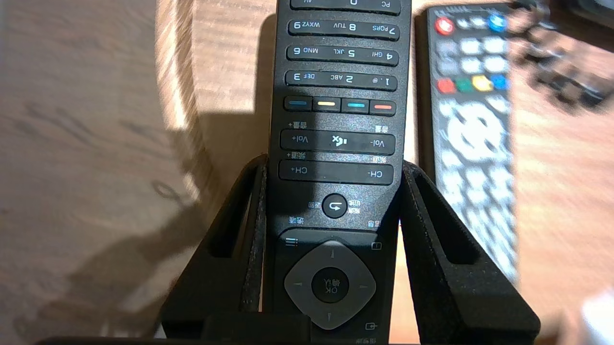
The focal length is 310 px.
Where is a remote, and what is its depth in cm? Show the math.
Pixel: (342, 43)
Endpoints: (268, 165), (401, 173)
Size in pixels = sqrt((401 - 268)^2 + (173 - 165)^2) = 133 px
Physical size: about 3.9 cm
Depth = focal length * physical size / size in pixels = 310 * 3.9 / 133 = 9.1 cm
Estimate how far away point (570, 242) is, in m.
0.220
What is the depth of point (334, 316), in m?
0.089
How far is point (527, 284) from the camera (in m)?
0.216
